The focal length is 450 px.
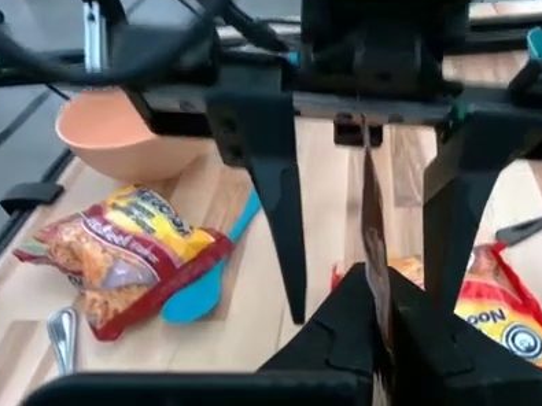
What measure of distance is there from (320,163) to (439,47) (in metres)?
0.304

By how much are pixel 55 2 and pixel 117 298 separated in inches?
161.08

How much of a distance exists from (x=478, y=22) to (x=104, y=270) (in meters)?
0.574

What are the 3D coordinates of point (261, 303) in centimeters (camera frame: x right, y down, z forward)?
(-0.6, 7.8, 34.8)

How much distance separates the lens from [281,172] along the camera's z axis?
152mm

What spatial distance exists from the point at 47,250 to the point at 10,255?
3.76 inches

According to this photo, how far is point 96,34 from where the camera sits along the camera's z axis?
615 mm

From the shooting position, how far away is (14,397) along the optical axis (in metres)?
0.334

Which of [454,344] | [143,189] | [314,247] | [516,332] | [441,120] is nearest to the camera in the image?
[454,344]

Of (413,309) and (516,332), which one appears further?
(516,332)

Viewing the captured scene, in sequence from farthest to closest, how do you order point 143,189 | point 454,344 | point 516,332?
point 143,189 → point 516,332 → point 454,344

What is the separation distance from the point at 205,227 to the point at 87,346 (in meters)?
0.134

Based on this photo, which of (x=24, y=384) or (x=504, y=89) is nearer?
(x=504, y=89)

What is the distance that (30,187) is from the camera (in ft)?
1.670

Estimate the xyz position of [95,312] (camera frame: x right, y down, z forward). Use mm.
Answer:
(-121, 76, 330)

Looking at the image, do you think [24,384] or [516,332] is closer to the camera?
[516,332]

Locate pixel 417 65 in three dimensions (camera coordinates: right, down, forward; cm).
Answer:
(5.2, -4.9, 15.3)

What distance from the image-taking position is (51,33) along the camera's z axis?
3.259 m

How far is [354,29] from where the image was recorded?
0.511 feet

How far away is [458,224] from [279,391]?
130 mm

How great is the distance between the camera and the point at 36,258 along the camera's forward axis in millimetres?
385

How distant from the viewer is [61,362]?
345 millimetres

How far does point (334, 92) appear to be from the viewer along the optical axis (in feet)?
0.548
